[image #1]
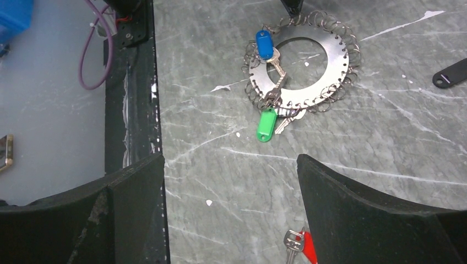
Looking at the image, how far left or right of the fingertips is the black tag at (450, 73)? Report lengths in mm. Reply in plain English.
That's 255mm to the right.

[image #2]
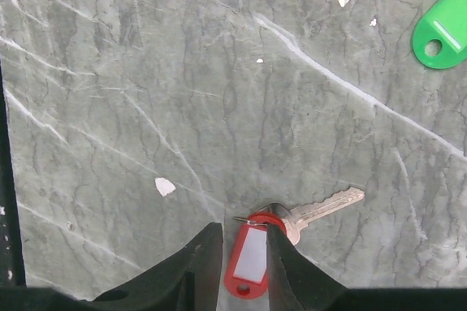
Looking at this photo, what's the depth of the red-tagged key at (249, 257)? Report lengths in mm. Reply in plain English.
Around 169mm.

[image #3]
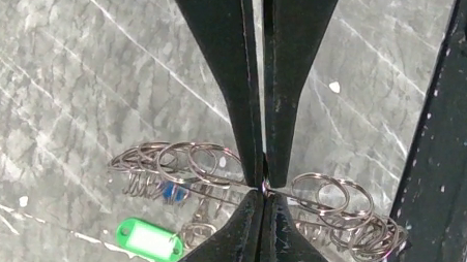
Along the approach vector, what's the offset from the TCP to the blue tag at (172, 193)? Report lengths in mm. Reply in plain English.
Around 100mm to go.

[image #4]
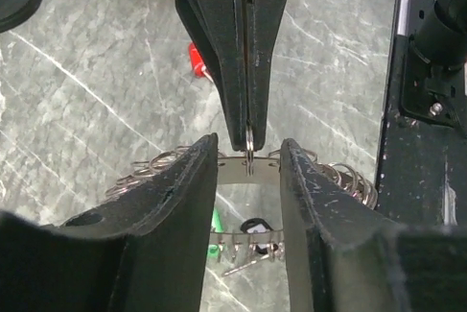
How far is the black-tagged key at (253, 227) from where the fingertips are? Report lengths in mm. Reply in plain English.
217mm, roughly.

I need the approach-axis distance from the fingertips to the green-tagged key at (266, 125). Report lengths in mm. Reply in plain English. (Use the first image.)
141mm or so.

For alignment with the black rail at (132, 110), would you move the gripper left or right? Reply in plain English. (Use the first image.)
It's left for the black rail at (132, 110).

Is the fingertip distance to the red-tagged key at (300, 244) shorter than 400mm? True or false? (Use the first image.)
True

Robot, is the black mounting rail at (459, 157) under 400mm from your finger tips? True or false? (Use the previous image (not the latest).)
True

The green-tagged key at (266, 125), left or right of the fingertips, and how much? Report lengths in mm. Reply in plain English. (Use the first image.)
Best guess: 46mm to the right.

